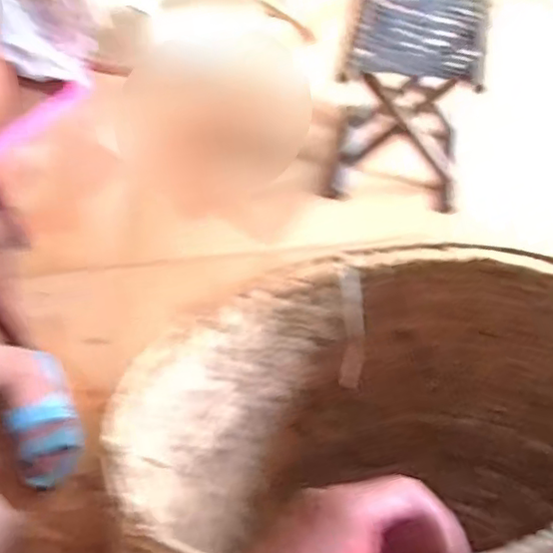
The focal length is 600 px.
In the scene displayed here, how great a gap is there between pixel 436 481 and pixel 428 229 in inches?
21.53

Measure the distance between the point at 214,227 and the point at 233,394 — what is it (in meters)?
0.564

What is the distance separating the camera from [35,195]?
52.04 inches

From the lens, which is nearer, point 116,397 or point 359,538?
point 359,538

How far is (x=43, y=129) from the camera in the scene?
1382 millimetres

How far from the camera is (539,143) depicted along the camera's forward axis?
195.8cm

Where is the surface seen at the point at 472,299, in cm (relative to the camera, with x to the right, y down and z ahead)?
(25.1, 3.0, 76.6)

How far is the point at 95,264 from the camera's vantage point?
3.996 ft

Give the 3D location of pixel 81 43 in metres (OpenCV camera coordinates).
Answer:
(-0.437, -0.521, 1.362)

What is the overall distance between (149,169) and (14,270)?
373 millimetres

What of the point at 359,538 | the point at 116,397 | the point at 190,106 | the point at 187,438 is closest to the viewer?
the point at 359,538

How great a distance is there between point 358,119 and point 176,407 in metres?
0.909

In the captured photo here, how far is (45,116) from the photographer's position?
1.382 metres

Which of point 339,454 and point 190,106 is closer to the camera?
point 339,454

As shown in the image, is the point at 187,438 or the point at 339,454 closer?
the point at 187,438

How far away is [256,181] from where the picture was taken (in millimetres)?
1278

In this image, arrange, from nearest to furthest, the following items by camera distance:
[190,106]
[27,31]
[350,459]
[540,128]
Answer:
1. [350,459]
2. [27,31]
3. [190,106]
4. [540,128]

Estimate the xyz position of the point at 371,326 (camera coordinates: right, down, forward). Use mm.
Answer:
(140, 74, 876)

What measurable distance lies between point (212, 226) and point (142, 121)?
0.329 m

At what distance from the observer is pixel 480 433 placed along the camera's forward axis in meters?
0.830

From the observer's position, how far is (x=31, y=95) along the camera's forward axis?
1.372m

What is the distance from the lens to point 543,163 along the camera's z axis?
197.3cm

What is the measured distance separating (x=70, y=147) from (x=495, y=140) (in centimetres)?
135.0
